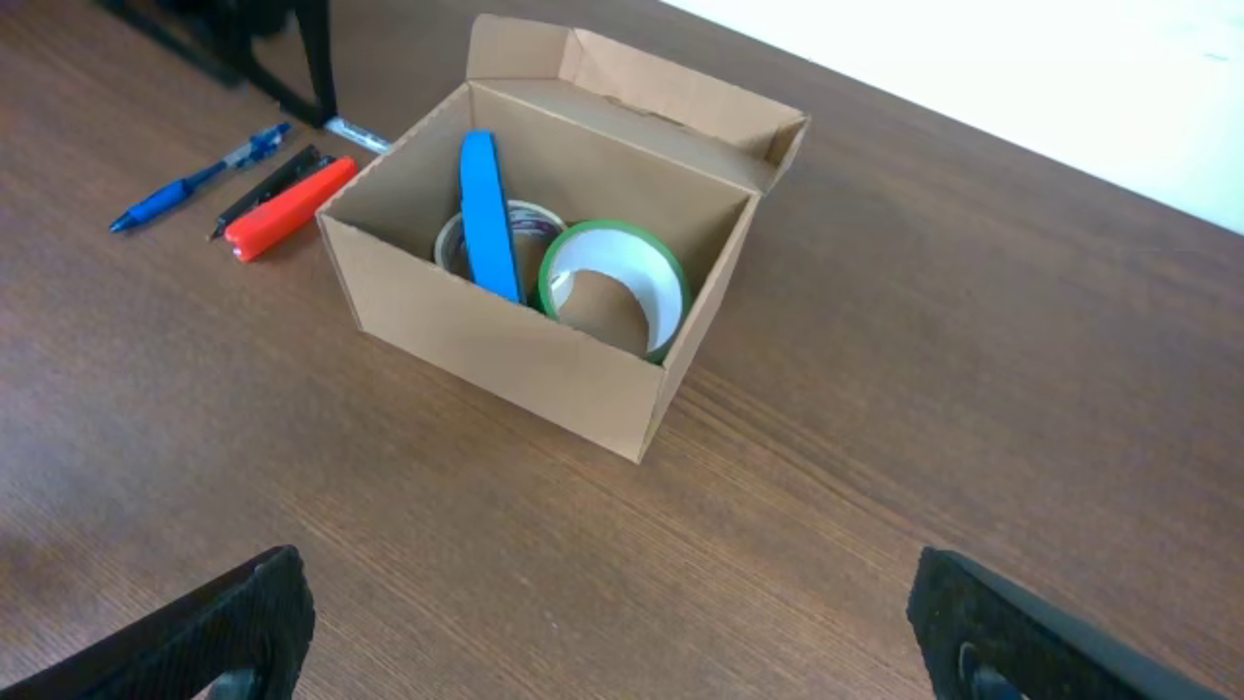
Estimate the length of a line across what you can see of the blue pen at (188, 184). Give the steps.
Actual size ~ 13.8 cm
Edges: (110, 228), (287, 131)
Apparent size = sqrt((287 - 110)**2 + (228 - 131)**2) = 202 px
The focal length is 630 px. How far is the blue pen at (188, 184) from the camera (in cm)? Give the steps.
Distance = focal length * actual size / apparent size = 630 * 13.8 / 202 = 43.0 cm
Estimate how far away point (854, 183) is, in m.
0.521
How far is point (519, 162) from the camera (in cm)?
41.3
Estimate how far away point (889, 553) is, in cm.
34.6
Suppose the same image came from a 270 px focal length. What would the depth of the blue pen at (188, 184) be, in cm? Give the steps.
Distance = focal length * actual size / apparent size = 270 * 13.8 / 202 = 18.4 cm
